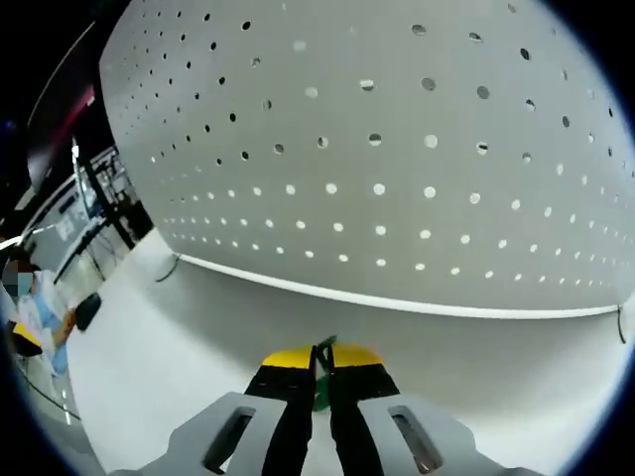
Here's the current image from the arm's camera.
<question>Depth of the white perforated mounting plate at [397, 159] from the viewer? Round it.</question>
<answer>3in</answer>
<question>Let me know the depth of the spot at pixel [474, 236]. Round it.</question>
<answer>4in</answer>
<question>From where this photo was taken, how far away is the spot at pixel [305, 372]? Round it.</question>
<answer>3in</answer>
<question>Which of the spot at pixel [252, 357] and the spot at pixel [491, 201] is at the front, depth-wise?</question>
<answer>the spot at pixel [491, 201]</answer>
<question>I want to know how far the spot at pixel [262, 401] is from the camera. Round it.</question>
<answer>2in</answer>
